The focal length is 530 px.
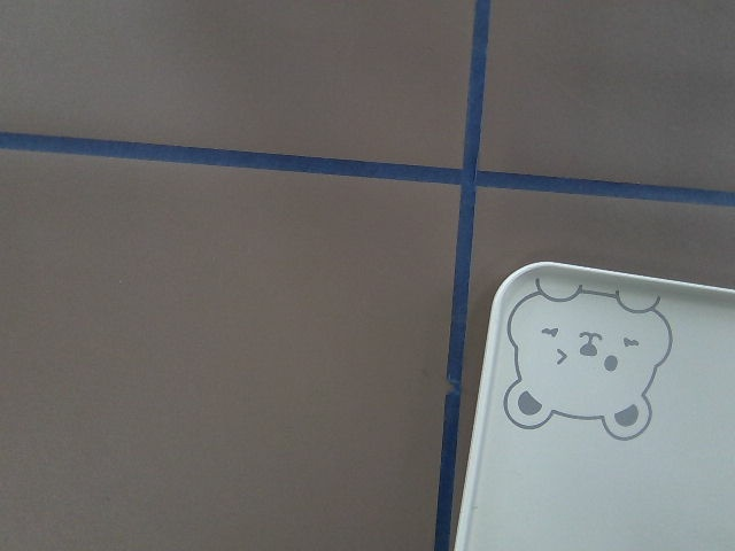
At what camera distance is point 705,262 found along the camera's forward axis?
359 millimetres

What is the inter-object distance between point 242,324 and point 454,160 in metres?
0.171

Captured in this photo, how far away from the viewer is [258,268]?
1.106 feet

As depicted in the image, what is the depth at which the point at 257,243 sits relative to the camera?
33.6 centimetres

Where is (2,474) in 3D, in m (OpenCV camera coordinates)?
(-0.228, 0.122, 0.330)

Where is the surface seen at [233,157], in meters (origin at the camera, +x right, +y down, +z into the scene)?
(-0.084, -0.075, 0.333)

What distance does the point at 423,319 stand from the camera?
346 mm

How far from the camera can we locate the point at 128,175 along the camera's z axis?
0.328m

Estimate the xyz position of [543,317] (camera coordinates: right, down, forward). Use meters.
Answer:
(0.115, 0.025, 0.349)

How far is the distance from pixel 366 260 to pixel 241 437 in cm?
13.9

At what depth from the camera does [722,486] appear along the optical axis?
0.364m

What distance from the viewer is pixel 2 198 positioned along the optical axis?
32.4cm

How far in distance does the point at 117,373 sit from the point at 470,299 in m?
0.228

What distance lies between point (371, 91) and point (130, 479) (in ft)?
0.946

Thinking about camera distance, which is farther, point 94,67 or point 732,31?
point 732,31

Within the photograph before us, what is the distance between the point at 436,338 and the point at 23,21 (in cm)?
32.0

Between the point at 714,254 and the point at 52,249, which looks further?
the point at 714,254

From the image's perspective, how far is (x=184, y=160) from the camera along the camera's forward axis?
33.0 cm

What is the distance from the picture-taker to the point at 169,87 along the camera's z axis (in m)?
0.328

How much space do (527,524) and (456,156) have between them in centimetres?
24.6
